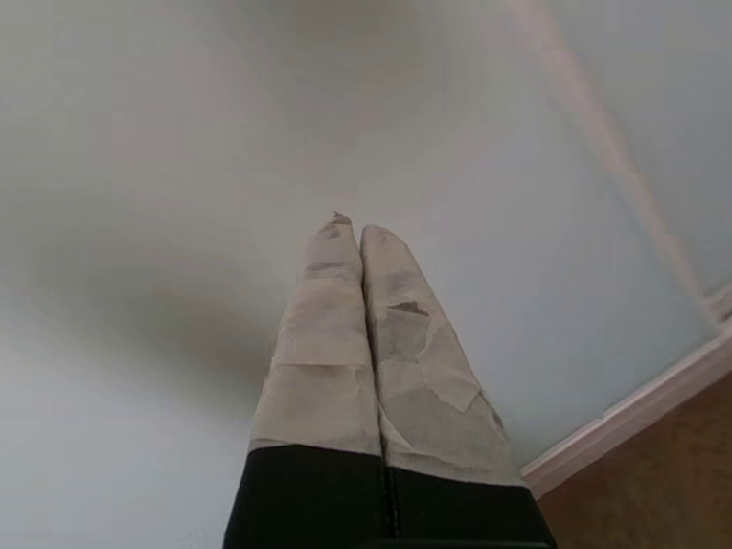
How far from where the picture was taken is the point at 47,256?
316 mm

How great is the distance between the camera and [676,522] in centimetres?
83.2

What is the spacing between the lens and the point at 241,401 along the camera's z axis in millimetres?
477

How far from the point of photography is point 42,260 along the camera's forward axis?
31.7 cm

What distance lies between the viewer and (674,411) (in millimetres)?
853

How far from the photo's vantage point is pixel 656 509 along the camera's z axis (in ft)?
2.781
